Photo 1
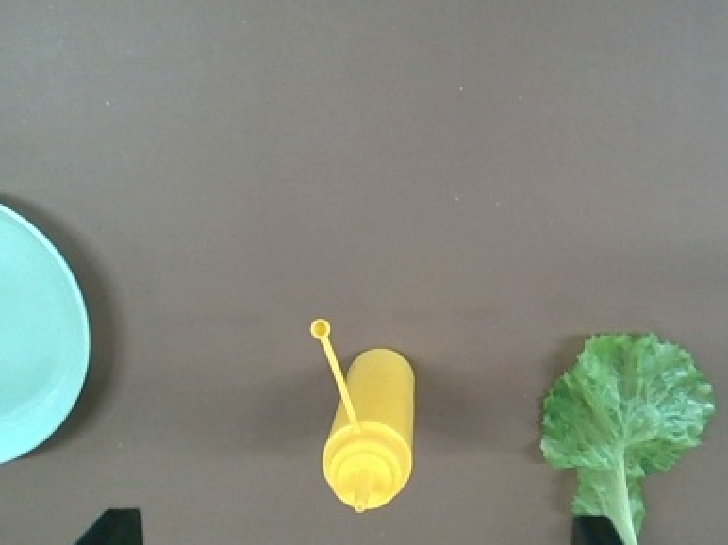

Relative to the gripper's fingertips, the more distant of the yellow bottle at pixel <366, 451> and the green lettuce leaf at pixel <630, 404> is the green lettuce leaf.
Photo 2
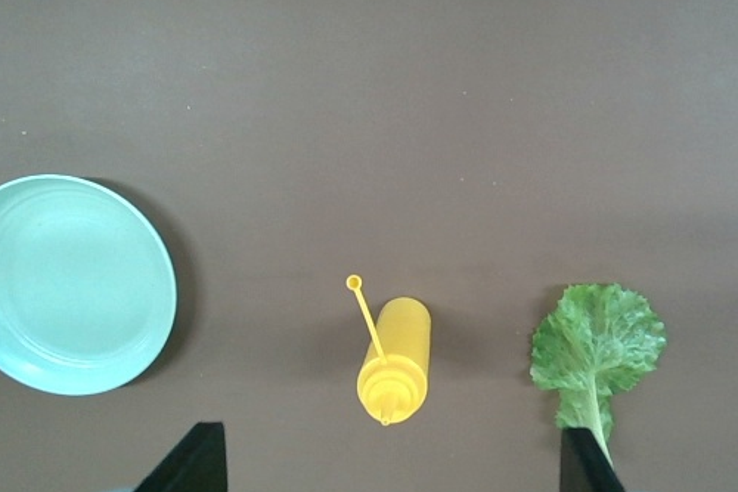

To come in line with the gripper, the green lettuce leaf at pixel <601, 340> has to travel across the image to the left.
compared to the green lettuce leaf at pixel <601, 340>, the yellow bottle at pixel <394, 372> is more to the left in this shot.
